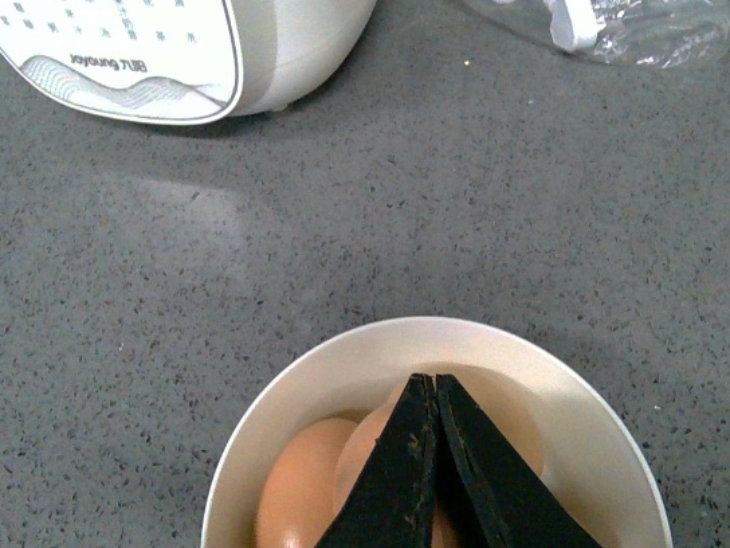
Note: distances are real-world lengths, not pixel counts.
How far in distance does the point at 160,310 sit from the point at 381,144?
14.8 centimetres

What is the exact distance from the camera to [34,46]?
27.7 centimetres

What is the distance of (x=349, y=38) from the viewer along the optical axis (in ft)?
1.02

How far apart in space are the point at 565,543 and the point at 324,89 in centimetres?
31.9

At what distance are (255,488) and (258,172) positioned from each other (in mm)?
185

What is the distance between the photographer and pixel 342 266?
0.823 ft

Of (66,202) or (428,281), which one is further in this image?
(66,202)

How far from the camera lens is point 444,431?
83 mm

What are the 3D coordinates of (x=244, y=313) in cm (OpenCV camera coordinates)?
(-5.3, 1.8, 24.0)

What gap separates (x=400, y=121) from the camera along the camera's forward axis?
313 millimetres

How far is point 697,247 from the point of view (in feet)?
0.79

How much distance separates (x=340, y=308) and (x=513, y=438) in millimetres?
104

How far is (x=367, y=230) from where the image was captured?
0.26m

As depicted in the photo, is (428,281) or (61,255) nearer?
(428,281)

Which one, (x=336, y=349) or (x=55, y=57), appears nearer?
(x=336, y=349)

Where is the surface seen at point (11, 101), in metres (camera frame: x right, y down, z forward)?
(-0.239, -0.117, 0.362)

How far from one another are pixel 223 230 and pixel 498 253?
137 mm

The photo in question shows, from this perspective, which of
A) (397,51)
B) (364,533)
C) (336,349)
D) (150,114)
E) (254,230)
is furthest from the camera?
(397,51)

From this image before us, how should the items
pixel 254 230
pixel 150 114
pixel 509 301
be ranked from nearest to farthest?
pixel 509 301
pixel 254 230
pixel 150 114

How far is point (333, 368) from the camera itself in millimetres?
171

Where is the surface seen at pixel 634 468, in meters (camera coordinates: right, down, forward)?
(0.072, 0.052, 0.140)

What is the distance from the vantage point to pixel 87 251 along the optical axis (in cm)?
27.1

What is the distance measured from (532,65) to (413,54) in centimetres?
7.8
